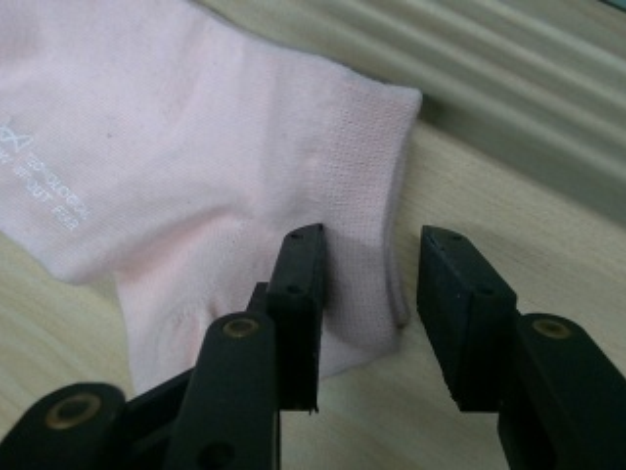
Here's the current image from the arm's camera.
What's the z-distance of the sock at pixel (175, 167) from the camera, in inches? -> 4.2 inches
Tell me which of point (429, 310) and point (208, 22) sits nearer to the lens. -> point (429, 310)
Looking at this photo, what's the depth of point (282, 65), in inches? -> 4.5 inches
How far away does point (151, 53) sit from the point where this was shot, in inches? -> 4.9 inches
